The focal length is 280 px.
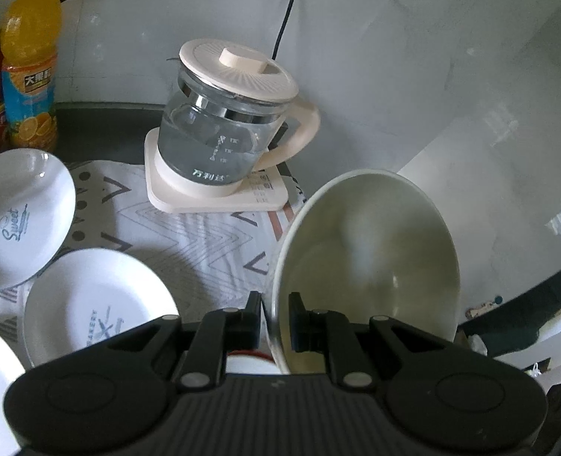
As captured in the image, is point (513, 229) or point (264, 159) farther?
point (513, 229)

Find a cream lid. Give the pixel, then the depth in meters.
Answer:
(237, 70), 0.271 meters

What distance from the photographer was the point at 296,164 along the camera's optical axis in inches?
27.42

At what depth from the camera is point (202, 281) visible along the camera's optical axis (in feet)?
1.089

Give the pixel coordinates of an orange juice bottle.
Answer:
[28, 73]

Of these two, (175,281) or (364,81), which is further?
(364,81)

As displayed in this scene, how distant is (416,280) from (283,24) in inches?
15.01

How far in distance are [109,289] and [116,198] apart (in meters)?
0.126

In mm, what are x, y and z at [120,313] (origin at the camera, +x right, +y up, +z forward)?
(-174, -92, 257)

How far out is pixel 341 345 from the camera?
0.076 meters

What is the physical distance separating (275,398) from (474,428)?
1.77 inches

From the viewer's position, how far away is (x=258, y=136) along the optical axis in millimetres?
320

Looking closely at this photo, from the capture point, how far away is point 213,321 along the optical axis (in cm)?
9.1

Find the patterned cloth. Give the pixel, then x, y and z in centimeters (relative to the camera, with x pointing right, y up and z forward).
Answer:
[190,241], at (-11.8, -1.7, 35.3)

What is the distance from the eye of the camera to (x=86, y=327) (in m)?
0.229

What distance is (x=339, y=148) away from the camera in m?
0.696

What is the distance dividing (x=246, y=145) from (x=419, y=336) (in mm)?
286

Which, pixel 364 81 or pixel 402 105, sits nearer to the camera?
pixel 364 81

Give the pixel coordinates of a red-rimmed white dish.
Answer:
[248,362]

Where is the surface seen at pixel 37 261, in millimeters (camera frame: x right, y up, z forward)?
(-275, -37, 224)

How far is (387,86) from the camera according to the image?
1.746ft

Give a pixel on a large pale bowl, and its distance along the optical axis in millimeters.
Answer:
(369, 259), 212 millimeters
